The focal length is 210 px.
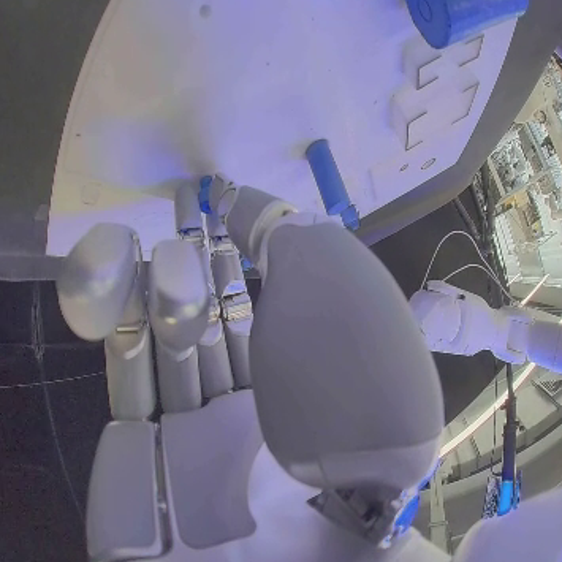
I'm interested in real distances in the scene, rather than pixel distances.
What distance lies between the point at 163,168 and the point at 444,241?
0.84 m

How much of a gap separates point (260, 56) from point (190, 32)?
0.03m

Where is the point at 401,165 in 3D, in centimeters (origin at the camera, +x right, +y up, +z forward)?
(14.2, 10.5, 21.1)

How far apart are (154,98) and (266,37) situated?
5.4 cm

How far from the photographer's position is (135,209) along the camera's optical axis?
0.13 meters

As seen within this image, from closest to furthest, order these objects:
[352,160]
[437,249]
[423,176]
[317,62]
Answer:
[317,62]
[352,160]
[423,176]
[437,249]

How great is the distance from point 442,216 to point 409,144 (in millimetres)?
687

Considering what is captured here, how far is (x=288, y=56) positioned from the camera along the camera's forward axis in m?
0.08

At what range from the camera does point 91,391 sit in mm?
508

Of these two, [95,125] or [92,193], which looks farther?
[92,193]

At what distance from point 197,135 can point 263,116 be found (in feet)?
0.13

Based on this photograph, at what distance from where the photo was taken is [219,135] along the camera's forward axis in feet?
0.34

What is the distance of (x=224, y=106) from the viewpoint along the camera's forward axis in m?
0.09

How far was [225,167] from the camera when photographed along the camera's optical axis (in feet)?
0.42

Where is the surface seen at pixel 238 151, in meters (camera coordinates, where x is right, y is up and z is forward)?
(-0.027, 0.065, 0.122)

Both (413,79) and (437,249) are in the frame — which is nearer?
(413,79)

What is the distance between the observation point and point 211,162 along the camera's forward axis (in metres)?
0.12

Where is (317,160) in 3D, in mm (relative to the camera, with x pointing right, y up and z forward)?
(24, 61, 125)

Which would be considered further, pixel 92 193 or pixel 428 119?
pixel 428 119

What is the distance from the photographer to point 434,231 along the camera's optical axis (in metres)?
0.65

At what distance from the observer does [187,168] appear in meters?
0.12

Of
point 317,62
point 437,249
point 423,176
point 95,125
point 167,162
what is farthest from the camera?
point 437,249

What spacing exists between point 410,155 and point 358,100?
4.91 inches
